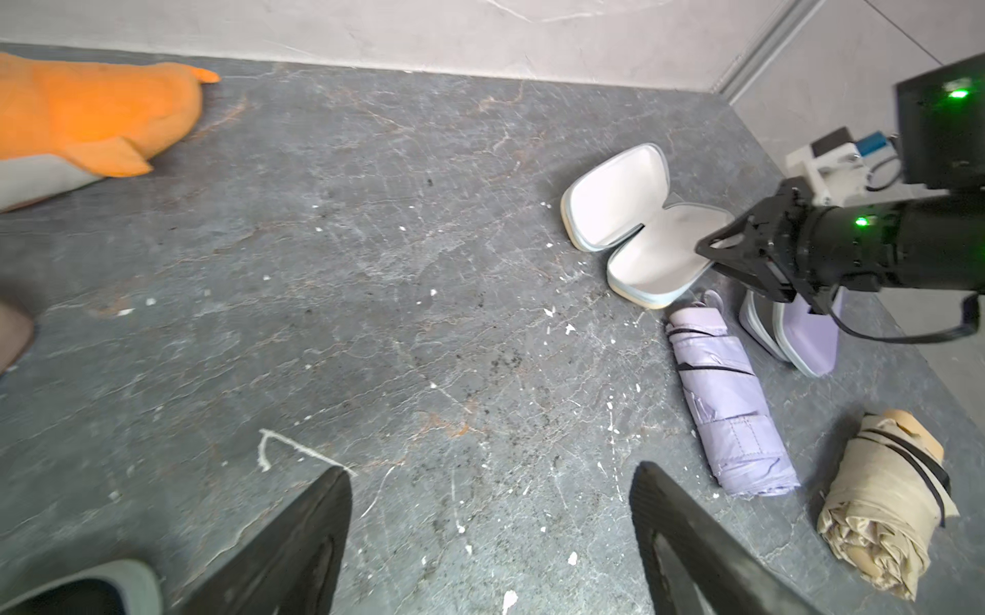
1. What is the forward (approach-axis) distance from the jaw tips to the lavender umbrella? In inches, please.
7 in along the approach axis.
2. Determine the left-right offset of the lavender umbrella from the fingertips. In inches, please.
Just about 8 in to the right.
